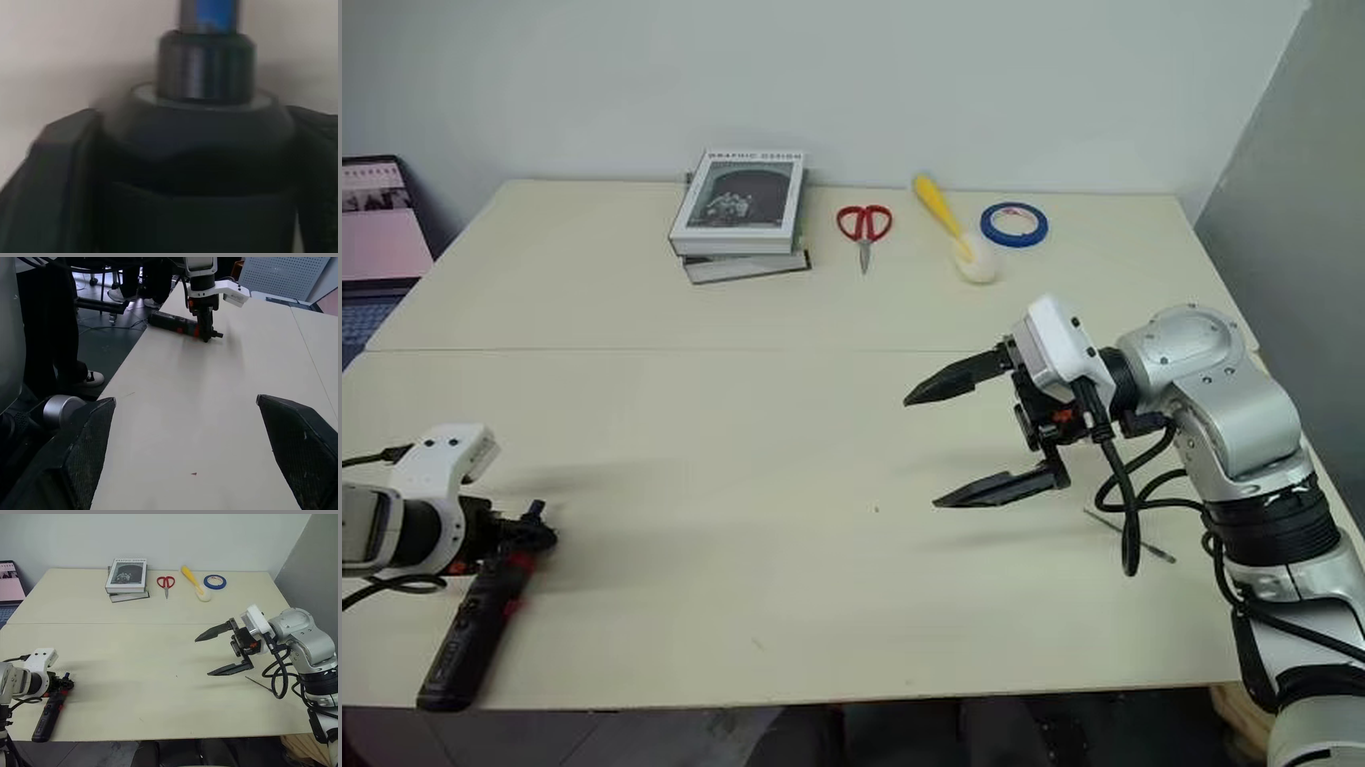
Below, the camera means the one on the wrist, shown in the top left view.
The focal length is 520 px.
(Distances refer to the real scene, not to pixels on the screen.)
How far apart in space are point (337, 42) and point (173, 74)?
0.122 feet

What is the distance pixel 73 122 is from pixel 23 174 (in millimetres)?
21

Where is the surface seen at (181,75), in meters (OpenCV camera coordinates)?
(0.002, -0.008, 0.086)

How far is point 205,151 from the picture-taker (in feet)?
0.26

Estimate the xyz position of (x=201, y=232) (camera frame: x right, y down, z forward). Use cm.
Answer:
(0.5, 1.6, 8.1)

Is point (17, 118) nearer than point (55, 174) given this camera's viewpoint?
No

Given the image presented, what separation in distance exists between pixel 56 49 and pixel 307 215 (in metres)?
0.06

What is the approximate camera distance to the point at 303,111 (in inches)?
3.96

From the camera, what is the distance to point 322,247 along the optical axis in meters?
0.08

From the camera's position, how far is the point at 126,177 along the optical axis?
8.3 cm

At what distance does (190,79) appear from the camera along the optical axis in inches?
3.35

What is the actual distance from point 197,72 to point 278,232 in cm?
2.9

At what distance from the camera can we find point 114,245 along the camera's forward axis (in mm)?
87

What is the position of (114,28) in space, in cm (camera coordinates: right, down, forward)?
(-1.1, -1.9, 10.0)

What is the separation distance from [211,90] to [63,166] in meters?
0.03

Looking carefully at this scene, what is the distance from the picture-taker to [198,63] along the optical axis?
84 mm

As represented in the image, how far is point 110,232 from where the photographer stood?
0.284 feet

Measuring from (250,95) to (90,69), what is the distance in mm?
32

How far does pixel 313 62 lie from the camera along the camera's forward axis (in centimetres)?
10.4
